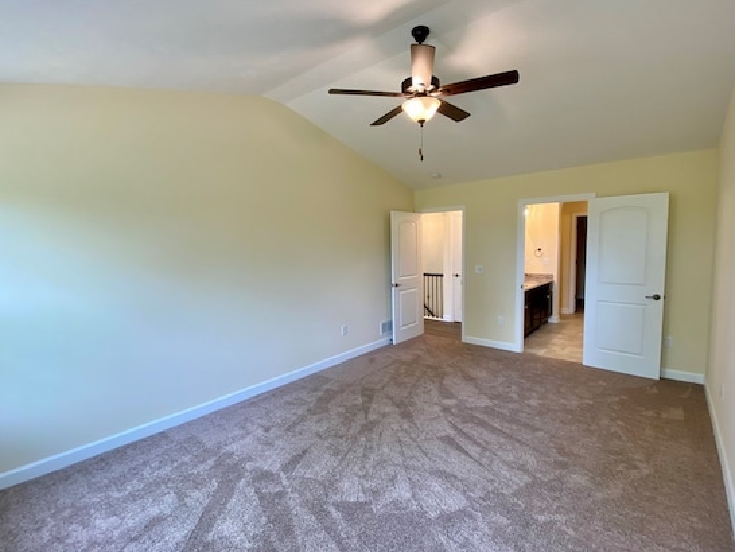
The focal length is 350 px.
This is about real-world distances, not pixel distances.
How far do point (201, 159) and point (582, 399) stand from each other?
4.26 m

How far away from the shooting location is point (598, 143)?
363 cm

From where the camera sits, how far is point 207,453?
277cm

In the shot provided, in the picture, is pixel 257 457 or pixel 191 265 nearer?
pixel 257 457

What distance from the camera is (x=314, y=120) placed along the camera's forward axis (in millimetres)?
4094

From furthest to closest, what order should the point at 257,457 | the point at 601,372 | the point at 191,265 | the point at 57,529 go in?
the point at 601,372, the point at 191,265, the point at 257,457, the point at 57,529

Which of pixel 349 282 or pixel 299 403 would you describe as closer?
pixel 299 403

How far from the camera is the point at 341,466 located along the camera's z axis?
8.28 ft

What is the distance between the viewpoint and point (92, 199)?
2.73m

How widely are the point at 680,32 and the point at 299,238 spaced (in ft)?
11.7

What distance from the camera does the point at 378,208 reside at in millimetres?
5177

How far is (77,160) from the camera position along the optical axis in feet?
8.73

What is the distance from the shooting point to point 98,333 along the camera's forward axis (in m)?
2.80

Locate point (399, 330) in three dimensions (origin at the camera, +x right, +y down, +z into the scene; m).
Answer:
(0.51, 0.85, 5.51)

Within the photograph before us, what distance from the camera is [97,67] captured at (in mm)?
2414

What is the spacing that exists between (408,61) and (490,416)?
308cm

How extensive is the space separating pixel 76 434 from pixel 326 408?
191cm

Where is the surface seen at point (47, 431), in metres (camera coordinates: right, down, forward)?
(-2.28, 1.11, 2.64)

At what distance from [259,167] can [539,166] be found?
3.34m

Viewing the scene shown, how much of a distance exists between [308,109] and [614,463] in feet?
13.7

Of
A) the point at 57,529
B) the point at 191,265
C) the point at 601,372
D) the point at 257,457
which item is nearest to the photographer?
the point at 57,529

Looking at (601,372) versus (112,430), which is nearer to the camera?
(112,430)

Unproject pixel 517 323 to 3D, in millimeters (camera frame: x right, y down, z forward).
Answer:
(2133, 678, 4913)
